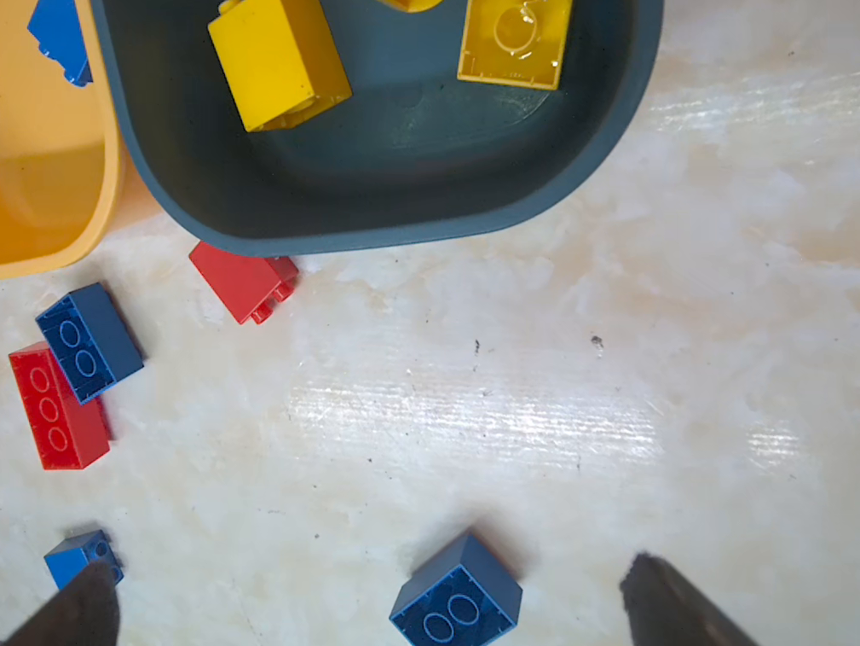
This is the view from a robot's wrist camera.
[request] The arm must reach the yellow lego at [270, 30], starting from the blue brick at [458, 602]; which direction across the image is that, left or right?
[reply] left
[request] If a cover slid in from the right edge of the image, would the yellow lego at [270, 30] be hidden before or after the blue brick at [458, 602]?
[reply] after
